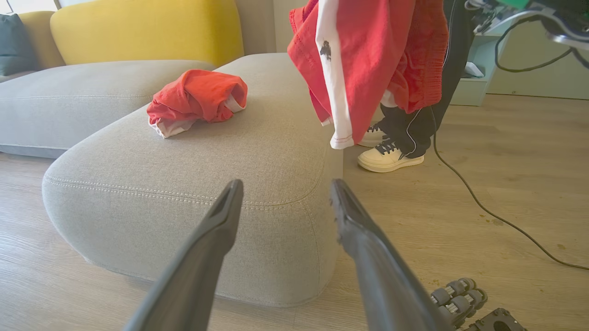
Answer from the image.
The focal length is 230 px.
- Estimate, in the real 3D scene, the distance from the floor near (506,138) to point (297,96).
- about 122.2 centimeters
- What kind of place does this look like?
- An indoor room with a sofa
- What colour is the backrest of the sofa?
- Yellow
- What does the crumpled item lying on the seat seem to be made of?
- Fabric
